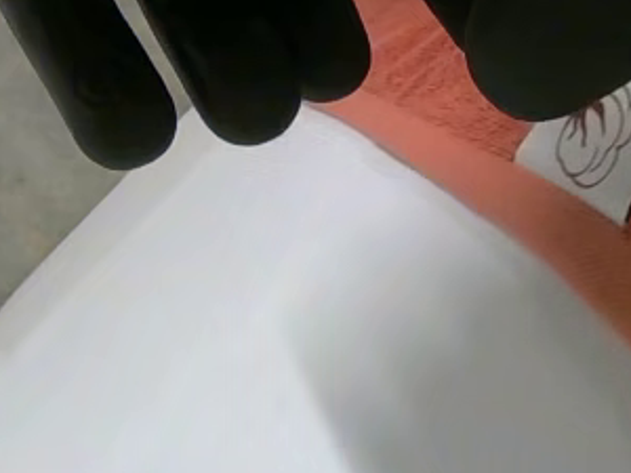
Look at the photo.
What's the camera depth reading for the spot at pixel <240, 459>?
(A) 23.5 cm (B) 13.1 cm
A
I need the actual distance from the spot at pixel <240, 459> to the spot at pixel <129, 312>, not the on-screen one.
(A) 68.8 cm (B) 34.6 cm (C) 8.8 cm (D) 17.4 cm
D
Order the spot at pixel <15, 331> and the spot at pixel <415, 389> by distance to the camera: which is closest?
(A) the spot at pixel <15, 331> (B) the spot at pixel <415, 389>
B
What depth does the camera see the spot at pixel <367, 396> at?
(A) 21.1 cm (B) 5.0 cm (C) 10.2 cm (D) 43.5 cm
A
Which is the closer of the two, the spot at pixel <129, 312> or the spot at pixel <5, 307>?
(A) the spot at pixel <5, 307> (B) the spot at pixel <129, 312>
B
how far away is the spot at pixel <45, 289> from the camera in this shot
(A) 97.9 cm (B) 57.8 cm
B
Distance of the spot at pixel <15, 331> relative to the spot at pixel <5, 307>?
(A) 15.8 cm (B) 11.0 cm
B
